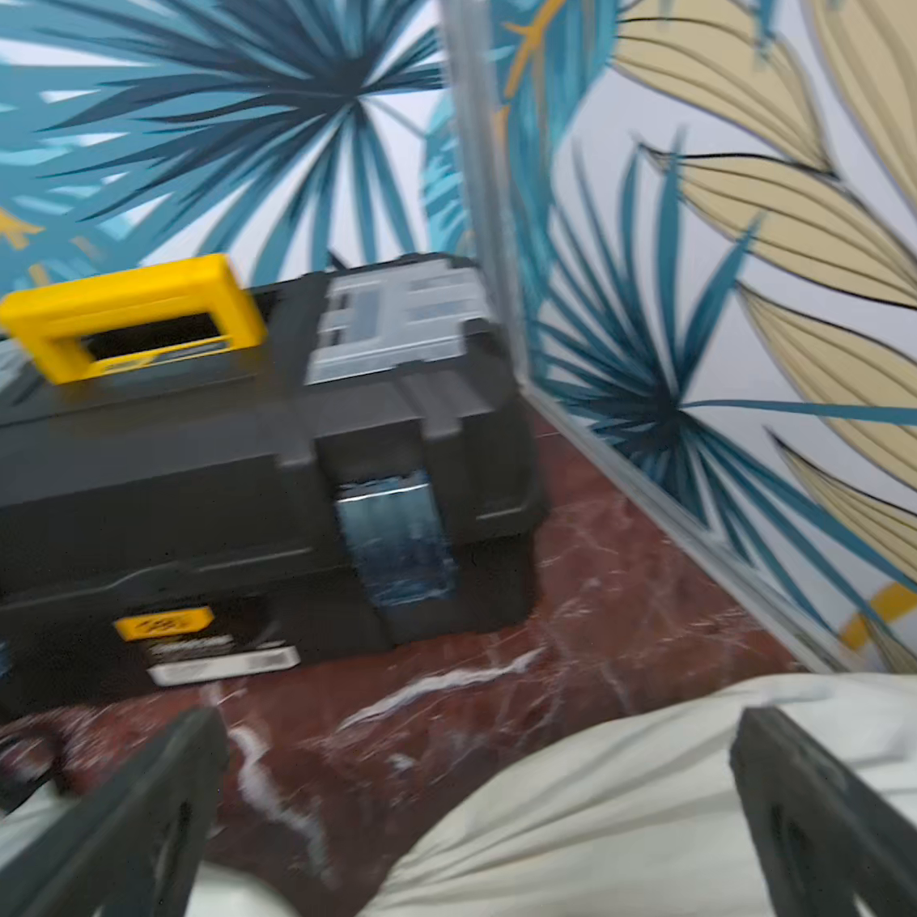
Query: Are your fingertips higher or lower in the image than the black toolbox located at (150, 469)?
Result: The fingertips are lower in the image.
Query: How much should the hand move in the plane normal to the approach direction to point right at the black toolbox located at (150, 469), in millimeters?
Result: Shift 160 mm to the left and 48 mm down.
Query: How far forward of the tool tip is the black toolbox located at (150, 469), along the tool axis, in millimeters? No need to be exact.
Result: The black toolbox is 164 mm ahead.
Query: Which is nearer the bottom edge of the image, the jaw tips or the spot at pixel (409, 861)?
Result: The spot at pixel (409, 861) is closer to the bottom edge than the jaw tips.
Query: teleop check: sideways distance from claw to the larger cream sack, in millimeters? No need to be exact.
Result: 61 mm to the right.
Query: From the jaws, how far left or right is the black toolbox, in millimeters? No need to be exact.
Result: Something like 160 mm to the left.
